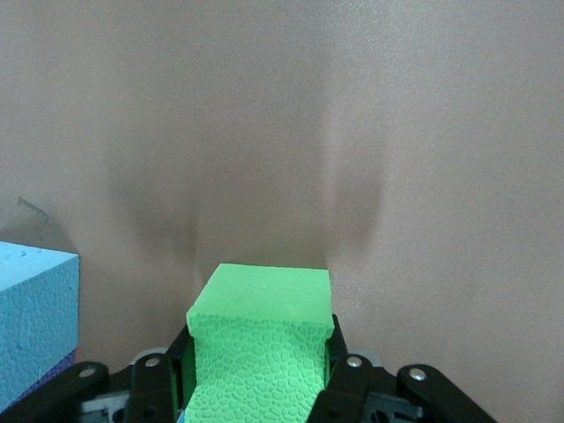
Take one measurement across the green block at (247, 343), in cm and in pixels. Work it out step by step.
Real size ≈ 5.0 cm
Endpoints: (195, 343), (325, 345)
Apparent size = sqrt((325 - 195)^2 + (345 - 343)^2) = 130 px
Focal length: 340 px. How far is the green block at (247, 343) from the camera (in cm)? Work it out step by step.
Depth = focal length * real size / apparent size = 340 * 5.0 / 130 = 13.1 cm
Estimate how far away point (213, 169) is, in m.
0.181
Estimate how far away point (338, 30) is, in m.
0.164
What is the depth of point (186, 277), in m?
0.193
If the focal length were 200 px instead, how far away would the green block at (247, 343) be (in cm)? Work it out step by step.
Depth = focal length * real size / apparent size = 200 * 5.0 / 130 = 7.7 cm
